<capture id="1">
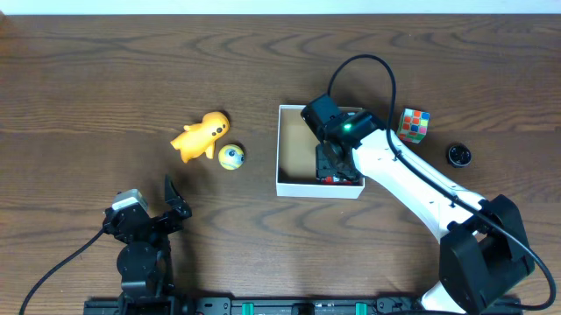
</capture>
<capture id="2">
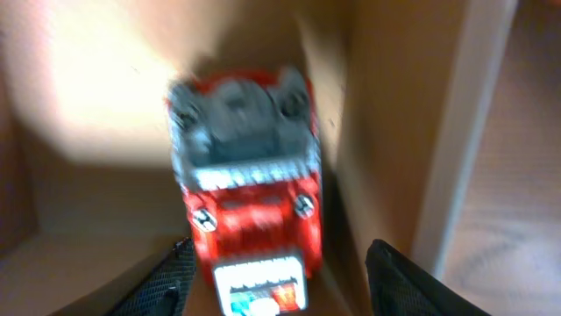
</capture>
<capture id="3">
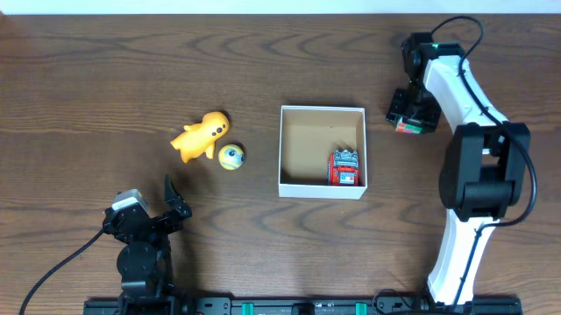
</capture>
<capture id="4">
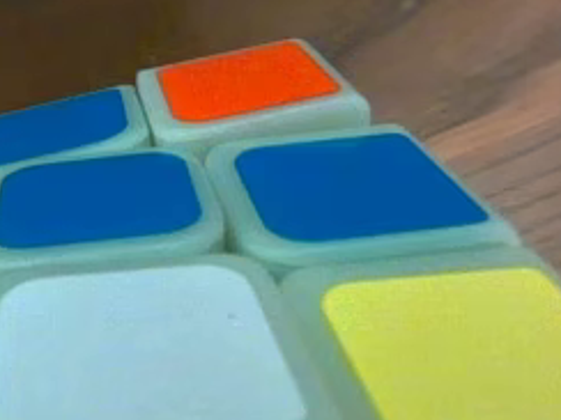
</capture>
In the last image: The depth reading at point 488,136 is 12.6 cm.
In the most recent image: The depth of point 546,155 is 13.1 cm.
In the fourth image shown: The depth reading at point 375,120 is 12.0 cm.
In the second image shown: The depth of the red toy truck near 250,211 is 11.2 cm.
